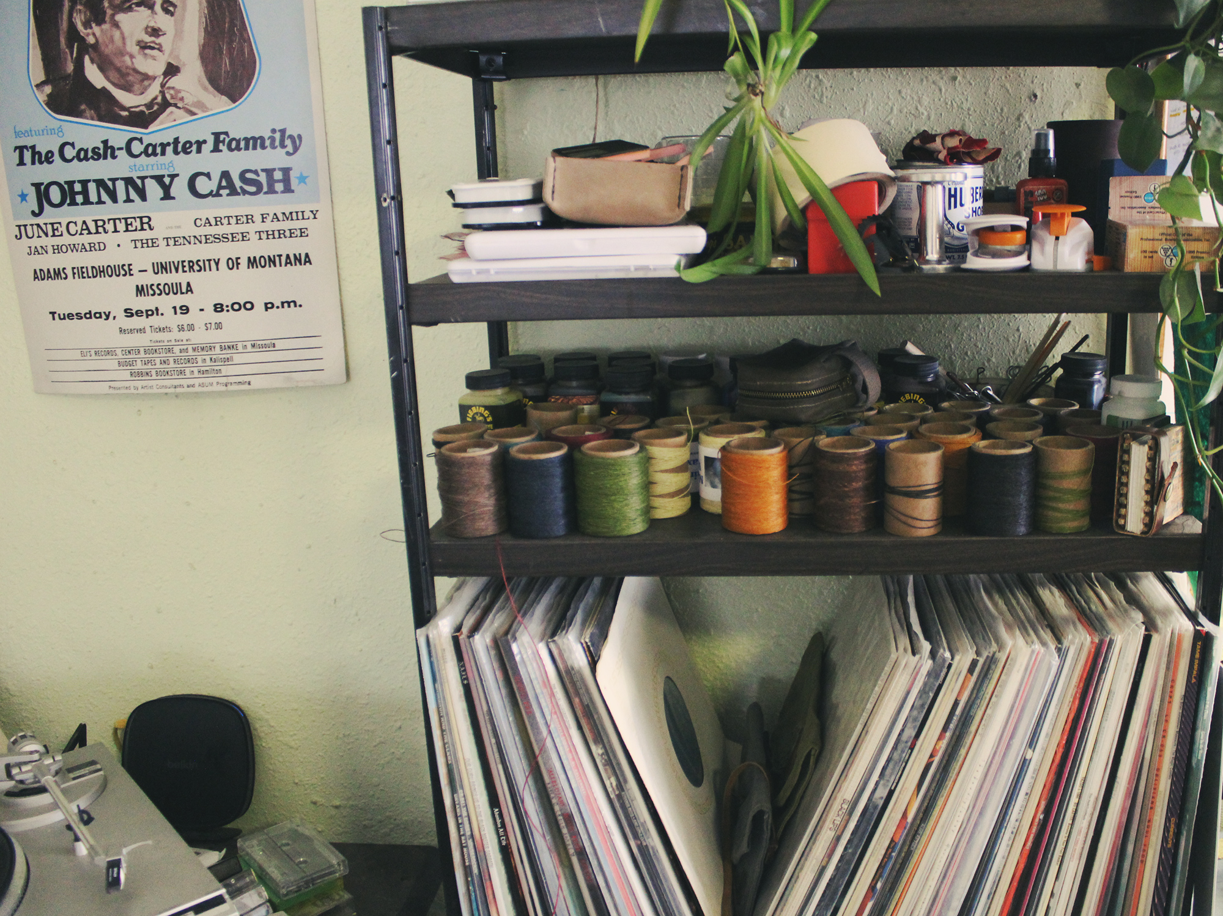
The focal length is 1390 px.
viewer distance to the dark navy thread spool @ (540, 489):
1.14 meters.
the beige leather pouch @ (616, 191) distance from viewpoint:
1.10 meters.
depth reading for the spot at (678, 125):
1.38 meters.
